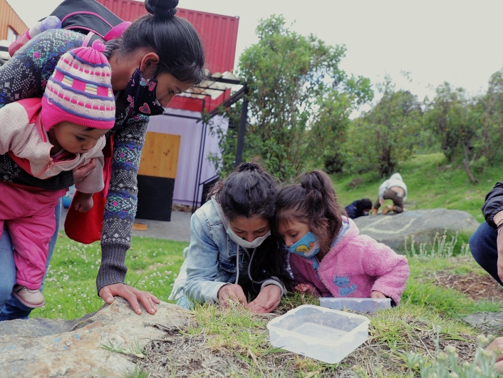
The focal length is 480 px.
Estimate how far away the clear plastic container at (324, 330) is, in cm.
187.2
